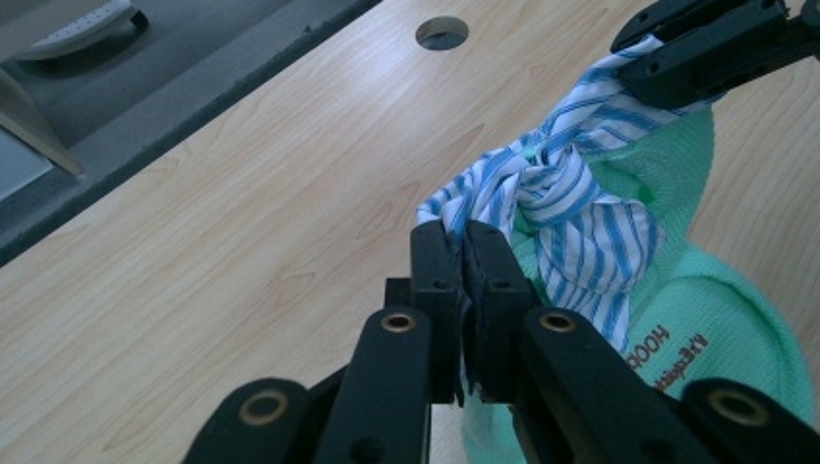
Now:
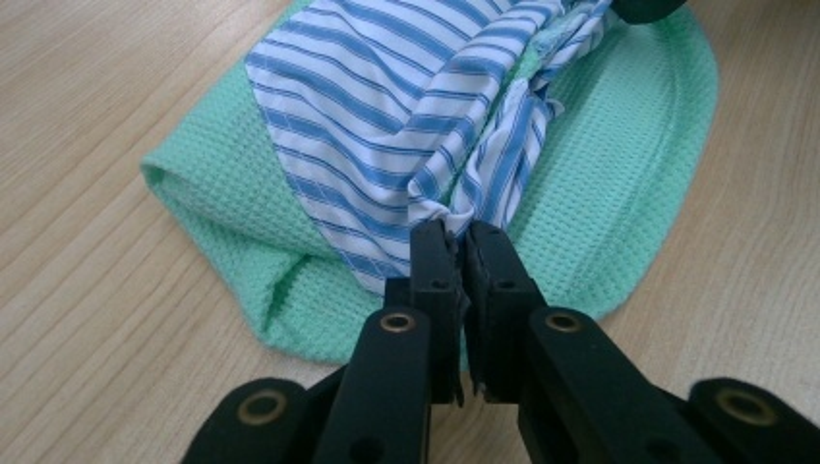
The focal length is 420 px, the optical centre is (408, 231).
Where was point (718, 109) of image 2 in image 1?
out of view
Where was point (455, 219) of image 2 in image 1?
moved
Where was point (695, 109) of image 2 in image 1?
out of view
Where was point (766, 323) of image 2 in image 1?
out of view
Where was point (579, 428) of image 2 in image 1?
on the gripper
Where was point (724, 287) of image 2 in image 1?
out of view
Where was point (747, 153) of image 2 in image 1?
out of view
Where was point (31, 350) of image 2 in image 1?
out of view
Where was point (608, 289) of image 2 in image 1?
out of view
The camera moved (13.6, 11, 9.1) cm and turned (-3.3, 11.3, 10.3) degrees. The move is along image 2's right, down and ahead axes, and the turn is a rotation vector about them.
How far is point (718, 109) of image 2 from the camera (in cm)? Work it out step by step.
Same point in image 1: out of view, so can't triangulate
Depth by eye ≈ 14.5 cm
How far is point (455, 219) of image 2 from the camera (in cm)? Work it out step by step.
Same point in image 1: it moved, so can't triangulate
Depth by eye ≈ 9.7 cm
